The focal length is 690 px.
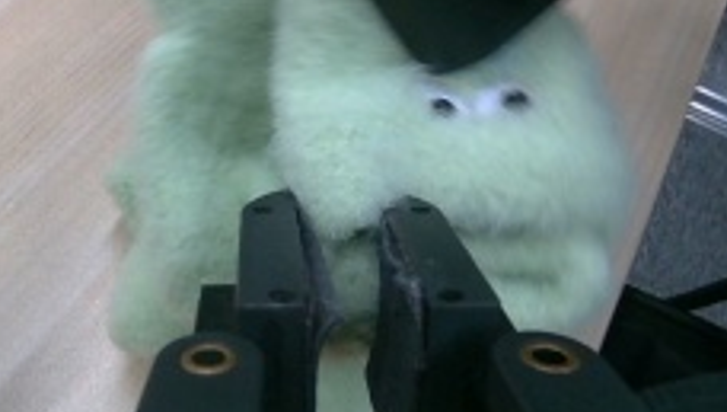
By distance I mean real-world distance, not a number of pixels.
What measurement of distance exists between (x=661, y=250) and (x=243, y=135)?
103.7 cm

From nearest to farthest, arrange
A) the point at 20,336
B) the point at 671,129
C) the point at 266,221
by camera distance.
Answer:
the point at 266,221 < the point at 20,336 < the point at 671,129

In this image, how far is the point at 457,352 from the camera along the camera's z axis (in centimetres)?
7.0

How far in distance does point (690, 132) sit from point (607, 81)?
3.452ft

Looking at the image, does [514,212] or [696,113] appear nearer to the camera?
[514,212]

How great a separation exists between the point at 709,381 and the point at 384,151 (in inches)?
9.10

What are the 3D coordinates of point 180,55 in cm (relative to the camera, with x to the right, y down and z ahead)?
(-3.0, -2.5, 11.0)

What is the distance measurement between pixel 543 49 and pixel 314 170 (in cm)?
4.8

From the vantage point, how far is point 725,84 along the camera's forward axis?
1238 millimetres

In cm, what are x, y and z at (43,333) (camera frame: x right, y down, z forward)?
(-7.3, 2.9, 14.9)

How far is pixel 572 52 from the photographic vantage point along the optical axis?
123mm

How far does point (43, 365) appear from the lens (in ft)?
0.478

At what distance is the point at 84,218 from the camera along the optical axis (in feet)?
0.545

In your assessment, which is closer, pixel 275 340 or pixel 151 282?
pixel 275 340

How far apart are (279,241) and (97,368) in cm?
8.5

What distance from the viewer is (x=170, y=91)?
0.345 feet

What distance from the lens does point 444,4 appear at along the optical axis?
0.108m

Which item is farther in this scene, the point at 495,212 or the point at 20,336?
the point at 20,336

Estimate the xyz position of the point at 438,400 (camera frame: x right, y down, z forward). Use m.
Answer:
(0.007, 0.020, 0.071)

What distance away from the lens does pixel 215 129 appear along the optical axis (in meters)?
0.107

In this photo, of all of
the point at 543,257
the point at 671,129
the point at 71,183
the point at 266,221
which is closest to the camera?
the point at 266,221

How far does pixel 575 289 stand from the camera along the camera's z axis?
0.373ft
